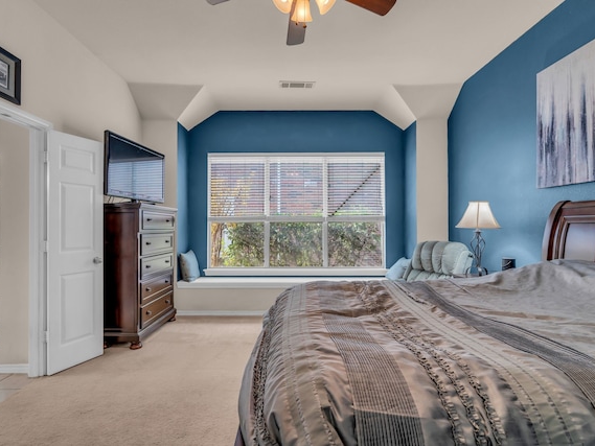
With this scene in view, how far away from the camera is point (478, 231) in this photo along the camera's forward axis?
3.32 m

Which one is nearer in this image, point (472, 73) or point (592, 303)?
point (592, 303)

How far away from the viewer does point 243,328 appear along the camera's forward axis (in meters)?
4.05

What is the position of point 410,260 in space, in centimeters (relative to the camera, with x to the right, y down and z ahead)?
(131, 44, 428)

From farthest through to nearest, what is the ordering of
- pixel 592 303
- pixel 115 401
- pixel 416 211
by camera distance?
pixel 416 211
pixel 115 401
pixel 592 303

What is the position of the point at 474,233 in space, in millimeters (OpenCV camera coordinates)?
(1863, 111, 3911)

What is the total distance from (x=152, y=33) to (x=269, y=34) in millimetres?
987

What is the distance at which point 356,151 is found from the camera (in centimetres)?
506

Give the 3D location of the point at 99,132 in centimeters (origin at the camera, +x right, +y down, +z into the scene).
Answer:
(-195, -90, 353)

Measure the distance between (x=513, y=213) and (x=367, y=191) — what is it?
6.95ft

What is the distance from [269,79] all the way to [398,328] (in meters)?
3.44

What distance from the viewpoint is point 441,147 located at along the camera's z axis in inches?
182

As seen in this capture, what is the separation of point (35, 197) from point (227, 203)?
2570mm

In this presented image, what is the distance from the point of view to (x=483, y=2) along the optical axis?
2668mm

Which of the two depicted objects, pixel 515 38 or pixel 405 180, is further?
pixel 405 180

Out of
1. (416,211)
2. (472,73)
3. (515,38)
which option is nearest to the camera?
(515,38)

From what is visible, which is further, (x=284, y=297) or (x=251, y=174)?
(x=251, y=174)

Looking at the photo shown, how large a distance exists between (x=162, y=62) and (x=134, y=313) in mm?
2464

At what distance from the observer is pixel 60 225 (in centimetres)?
281

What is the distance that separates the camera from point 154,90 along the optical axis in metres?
4.17

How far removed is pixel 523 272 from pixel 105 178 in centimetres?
336

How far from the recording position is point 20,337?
2809mm

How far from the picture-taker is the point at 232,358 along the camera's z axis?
123 inches
